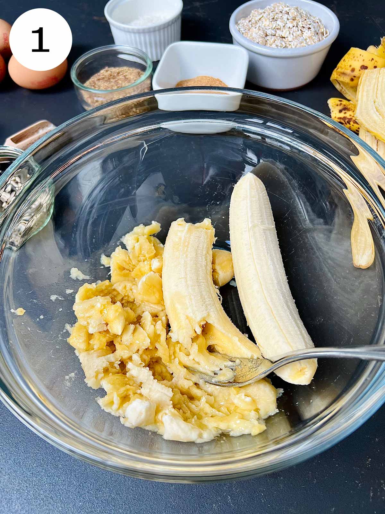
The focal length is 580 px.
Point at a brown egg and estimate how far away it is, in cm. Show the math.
Location: (35, 76)
Endpoints: (9, 73), (64, 76)
Apparent size = √((64 − 9)² + (76 − 73)²) = 55 px
Physical size ≈ 5.4 cm
Depth = focal length × physical size / apparent size = 580 × 5.4 / 55 = 56.9 cm
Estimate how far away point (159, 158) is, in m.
0.455
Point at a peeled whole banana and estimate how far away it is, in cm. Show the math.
Location: (265, 280)
Endpoints: (240, 180), (292, 382)
Apparent size = √((292 − 240)² + (382 − 180)²) = 209 px
Physical size ≈ 14.6 cm
Depth = focal length × physical size / apparent size = 580 × 14.6 / 209 = 40.5 cm
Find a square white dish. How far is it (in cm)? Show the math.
Location: (196, 66)
Endpoints: (152, 82), (247, 68)
Apparent size = √((247 − 152)² + (82 − 68)²) = 96 px
Physical size ≈ 9.1 cm
Depth = focal length × physical size / apparent size = 580 × 9.1 / 96 = 55.0 cm
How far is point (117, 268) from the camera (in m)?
0.424
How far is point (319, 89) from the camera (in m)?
0.579
